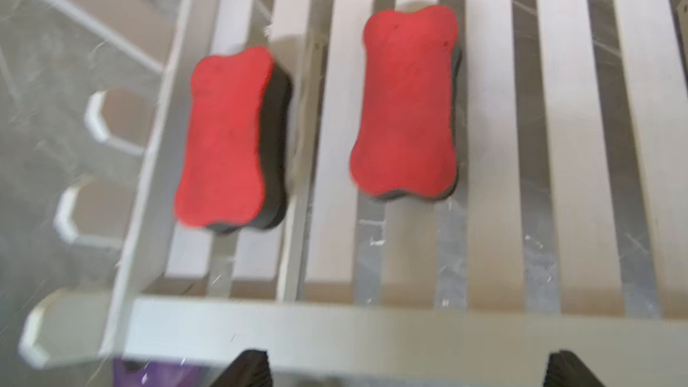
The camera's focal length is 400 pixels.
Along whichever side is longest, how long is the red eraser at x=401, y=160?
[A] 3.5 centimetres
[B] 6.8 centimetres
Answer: [B]
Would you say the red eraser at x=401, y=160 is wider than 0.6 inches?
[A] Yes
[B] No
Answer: [A]
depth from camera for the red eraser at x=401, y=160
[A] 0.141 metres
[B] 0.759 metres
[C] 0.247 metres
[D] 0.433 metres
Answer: [A]
